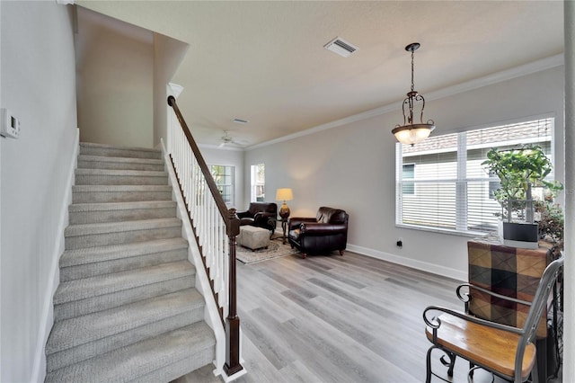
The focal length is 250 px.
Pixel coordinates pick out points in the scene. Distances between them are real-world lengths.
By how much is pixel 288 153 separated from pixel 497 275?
17.9 ft

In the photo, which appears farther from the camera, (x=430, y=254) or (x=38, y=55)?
(x=430, y=254)

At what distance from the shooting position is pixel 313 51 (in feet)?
8.59

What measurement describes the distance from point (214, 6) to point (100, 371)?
2726 millimetres

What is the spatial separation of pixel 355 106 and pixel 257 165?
439cm

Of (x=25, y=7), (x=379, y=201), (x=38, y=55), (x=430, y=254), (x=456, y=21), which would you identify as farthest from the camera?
(x=379, y=201)

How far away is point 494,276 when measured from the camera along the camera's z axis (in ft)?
5.47

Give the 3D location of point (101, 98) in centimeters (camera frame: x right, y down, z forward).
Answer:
(-335, -168, 445)

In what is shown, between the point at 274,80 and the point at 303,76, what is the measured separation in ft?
1.32

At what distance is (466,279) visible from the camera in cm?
345

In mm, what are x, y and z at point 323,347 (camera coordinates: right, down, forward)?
(304, 1301, 2055)

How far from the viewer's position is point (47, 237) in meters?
1.64

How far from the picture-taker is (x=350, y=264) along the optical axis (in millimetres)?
4172

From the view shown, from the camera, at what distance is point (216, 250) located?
2059 millimetres

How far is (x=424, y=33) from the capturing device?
2.29 meters

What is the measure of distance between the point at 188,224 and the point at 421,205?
3.51m

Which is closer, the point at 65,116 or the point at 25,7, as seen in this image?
the point at 25,7

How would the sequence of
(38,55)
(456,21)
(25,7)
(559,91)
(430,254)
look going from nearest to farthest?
(25,7), (38,55), (456,21), (559,91), (430,254)

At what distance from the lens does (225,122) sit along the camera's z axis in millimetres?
5453

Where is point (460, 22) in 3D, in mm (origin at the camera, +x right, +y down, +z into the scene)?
(1506, -1467, 2143)

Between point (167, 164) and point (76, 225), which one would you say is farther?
point (167, 164)

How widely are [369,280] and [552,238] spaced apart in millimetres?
2038

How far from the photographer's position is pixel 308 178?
240 inches
